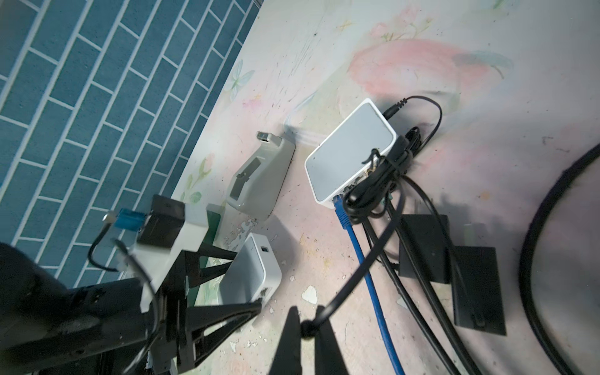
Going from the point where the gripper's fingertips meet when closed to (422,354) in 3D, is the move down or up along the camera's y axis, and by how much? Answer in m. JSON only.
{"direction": "down", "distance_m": 0.068}

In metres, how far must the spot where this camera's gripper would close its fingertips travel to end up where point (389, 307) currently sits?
0.132

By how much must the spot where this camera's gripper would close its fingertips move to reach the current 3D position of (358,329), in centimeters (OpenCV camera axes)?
(5.2, 6.8, 10.7)

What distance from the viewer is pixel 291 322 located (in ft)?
0.270

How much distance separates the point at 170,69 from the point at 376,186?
58.4cm

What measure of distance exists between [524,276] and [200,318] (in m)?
0.253

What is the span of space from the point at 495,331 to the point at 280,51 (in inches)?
19.42

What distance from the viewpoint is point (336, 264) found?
23.3 centimetres

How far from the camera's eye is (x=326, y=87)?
0.320 meters

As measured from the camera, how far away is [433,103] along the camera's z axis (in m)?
0.216

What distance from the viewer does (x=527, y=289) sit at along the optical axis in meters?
0.143

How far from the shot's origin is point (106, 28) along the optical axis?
42.7cm

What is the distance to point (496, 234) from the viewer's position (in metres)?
0.163

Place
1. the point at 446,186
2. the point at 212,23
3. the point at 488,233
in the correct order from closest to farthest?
1. the point at 488,233
2. the point at 446,186
3. the point at 212,23

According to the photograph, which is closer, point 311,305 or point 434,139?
point 434,139

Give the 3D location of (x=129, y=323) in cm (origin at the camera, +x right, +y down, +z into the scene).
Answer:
(-15.2, 10.3, 18.2)

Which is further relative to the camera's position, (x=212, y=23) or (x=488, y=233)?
(x=212, y=23)

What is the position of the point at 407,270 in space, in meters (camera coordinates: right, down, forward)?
(0.082, 0.055, 0.170)

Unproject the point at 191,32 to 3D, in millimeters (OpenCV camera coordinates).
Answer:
(-281, -379, 521)

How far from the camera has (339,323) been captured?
0.214 m

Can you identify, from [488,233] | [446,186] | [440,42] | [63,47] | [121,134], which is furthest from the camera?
[121,134]

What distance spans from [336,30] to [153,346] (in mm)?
444

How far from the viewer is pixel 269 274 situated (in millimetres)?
228

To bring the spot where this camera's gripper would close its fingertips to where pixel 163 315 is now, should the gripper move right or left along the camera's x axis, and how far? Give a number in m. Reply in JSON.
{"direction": "left", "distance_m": 0.125}

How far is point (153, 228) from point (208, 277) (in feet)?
0.467

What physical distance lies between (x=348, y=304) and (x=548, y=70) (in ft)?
0.837

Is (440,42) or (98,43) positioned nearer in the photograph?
(440,42)
